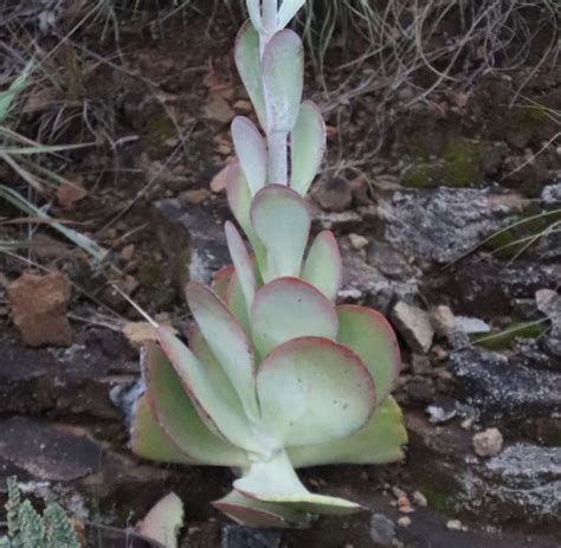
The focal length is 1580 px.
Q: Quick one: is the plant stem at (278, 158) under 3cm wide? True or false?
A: true
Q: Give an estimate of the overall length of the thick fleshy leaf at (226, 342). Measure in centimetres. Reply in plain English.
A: It's about 12cm long.
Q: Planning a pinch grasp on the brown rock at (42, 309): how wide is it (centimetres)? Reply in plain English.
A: Somewhere near 5cm.
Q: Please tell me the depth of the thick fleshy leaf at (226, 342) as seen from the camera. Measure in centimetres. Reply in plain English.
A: Its depth is about 133cm.
